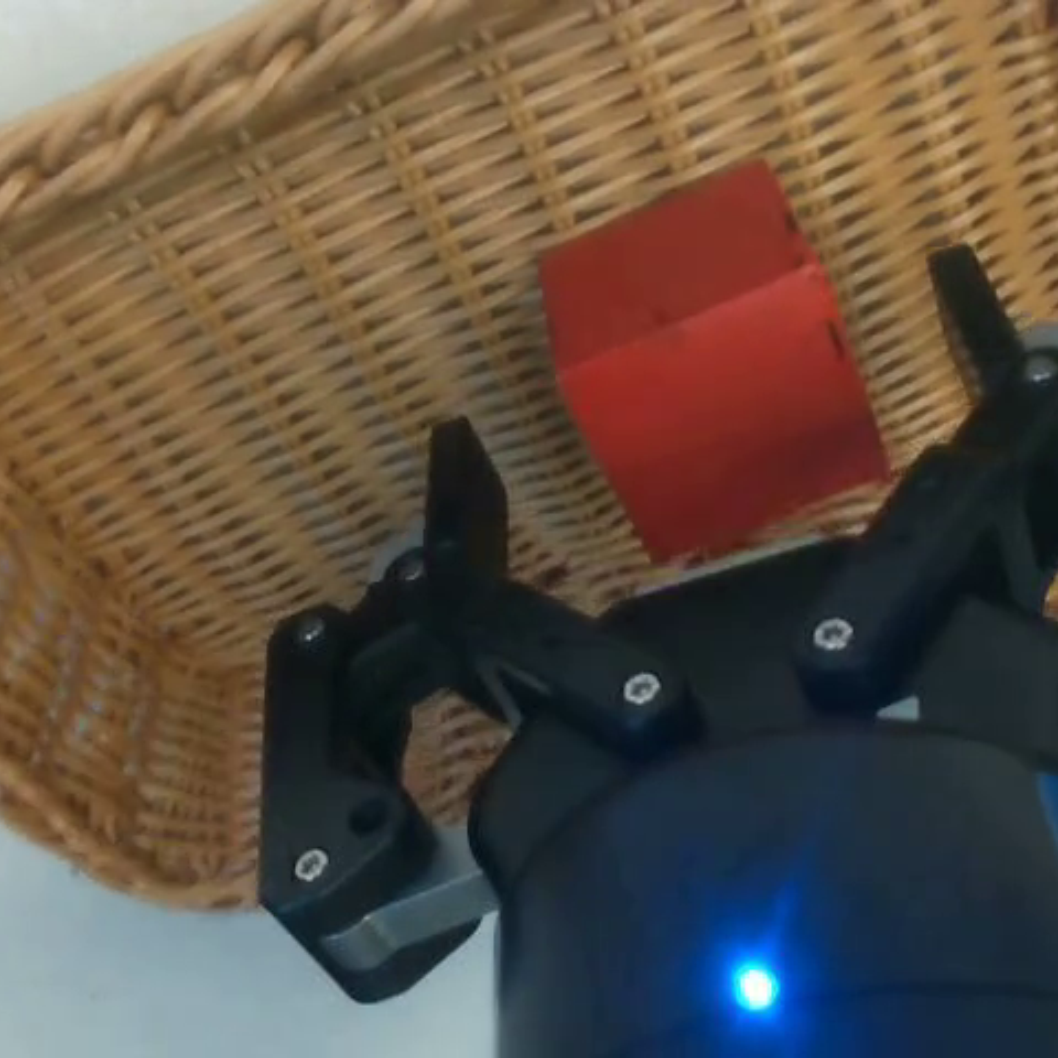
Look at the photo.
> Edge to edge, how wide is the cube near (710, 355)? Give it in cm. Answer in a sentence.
The span of the cube near (710, 355) from edge to edge is 4.8 cm.
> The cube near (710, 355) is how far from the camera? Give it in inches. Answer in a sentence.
The cube near (710, 355) sits 8.9 in from the camera.
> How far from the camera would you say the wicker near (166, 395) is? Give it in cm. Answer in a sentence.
In camera coordinates, the wicker near (166, 395) has a depth of 29.1 cm.
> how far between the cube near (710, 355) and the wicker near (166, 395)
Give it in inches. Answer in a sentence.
Between the cube near (710, 355) and the wicker near (166, 395), the distance is 5.0 in.
